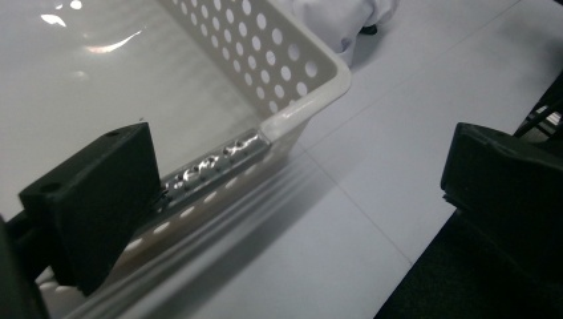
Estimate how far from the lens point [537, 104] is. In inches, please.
Somewhere near 12.6 in.
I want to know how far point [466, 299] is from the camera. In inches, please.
Around 7.3 in.
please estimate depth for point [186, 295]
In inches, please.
Its depth is about 6.1 in.
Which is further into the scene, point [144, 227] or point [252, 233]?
That would be point [252, 233].
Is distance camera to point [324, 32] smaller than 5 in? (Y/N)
N.
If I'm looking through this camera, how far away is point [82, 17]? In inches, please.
Roughly 9.3 in from the viewpoint.
